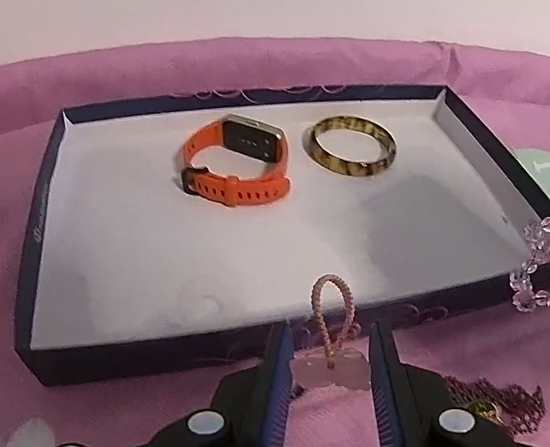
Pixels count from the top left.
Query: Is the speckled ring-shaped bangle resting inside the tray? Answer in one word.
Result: Yes
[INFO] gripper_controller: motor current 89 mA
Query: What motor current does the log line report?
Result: 89 mA
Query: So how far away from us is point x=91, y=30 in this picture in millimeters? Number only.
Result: 327
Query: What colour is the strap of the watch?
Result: Orange
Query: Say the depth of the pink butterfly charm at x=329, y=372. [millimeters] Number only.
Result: 117
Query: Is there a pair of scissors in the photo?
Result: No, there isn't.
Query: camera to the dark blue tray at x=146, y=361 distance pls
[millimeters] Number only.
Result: 180
